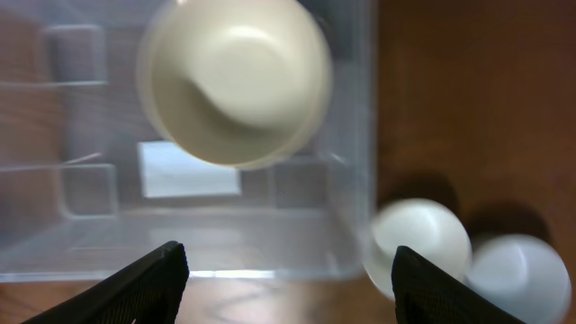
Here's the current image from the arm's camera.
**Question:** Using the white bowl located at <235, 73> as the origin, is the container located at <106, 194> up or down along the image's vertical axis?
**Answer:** down

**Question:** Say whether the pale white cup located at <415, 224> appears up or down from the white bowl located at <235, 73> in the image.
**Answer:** down

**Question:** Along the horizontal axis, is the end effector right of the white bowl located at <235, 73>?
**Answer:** yes

